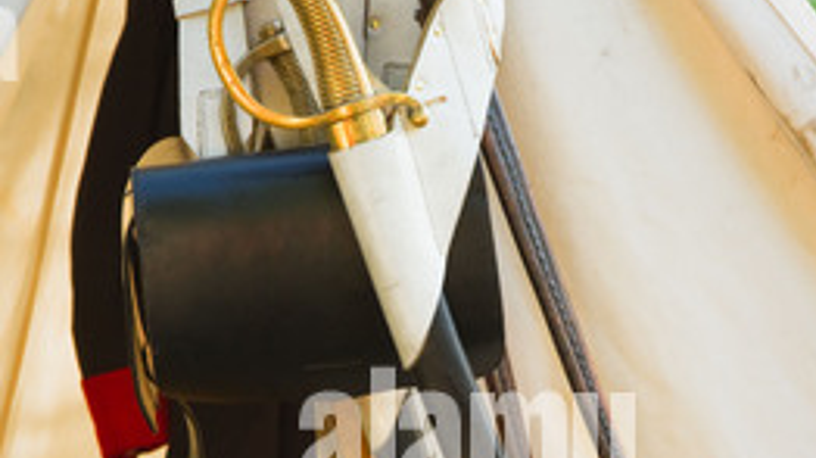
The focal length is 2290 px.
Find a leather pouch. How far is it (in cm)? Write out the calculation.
Location: (275, 281)
Opposite edges: (126, 269), (499, 300)
Size in the image = √((499 − 126)² + (300 − 269)²) = 374 px
Physical size ≈ 26.3 cm
Distance = focal length × physical size ÷ size in the image = 2290 × 26.3 ÷ 374 = 161.0 cm
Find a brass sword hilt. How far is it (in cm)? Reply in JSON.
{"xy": [325, 45], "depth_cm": 157.8}
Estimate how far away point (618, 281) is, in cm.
182.0
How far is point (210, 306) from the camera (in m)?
1.602
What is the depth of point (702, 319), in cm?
181.0
